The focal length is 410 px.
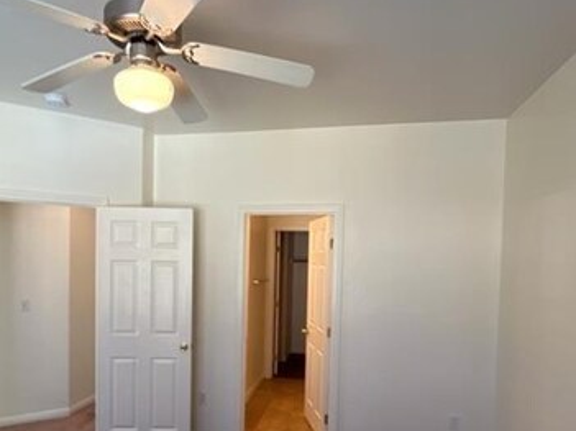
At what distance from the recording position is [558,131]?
2.42 meters

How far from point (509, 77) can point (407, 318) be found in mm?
1704

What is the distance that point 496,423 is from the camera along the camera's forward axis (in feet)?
9.56

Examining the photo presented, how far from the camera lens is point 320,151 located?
11.3 ft

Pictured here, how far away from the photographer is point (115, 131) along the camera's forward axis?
3.31 m

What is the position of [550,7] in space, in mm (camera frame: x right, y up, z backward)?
(1057, 817, -1915)

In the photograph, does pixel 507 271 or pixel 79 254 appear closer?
pixel 507 271

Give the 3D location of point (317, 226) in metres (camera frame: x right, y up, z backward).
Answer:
(0.25, -0.14, -3.81)

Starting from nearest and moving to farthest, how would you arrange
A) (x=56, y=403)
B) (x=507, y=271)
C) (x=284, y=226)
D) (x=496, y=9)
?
(x=496, y=9) → (x=507, y=271) → (x=56, y=403) → (x=284, y=226)

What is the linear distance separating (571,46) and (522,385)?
189 cm

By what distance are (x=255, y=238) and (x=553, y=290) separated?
2.97 meters

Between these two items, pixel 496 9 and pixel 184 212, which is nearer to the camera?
pixel 496 9

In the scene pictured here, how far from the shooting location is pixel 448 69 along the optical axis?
2.48 meters

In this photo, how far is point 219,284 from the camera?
11.3 ft

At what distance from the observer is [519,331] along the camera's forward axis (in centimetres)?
267

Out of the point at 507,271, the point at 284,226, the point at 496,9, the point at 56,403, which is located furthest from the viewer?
the point at 284,226

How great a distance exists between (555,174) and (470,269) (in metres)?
0.98

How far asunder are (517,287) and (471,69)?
1.39 metres

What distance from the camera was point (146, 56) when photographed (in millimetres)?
1489

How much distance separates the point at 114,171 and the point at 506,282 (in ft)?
10.0

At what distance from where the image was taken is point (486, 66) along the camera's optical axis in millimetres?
2448

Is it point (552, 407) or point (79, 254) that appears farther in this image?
point (79, 254)

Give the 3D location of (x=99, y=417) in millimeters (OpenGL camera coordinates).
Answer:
(-1516, -1622, -2987)
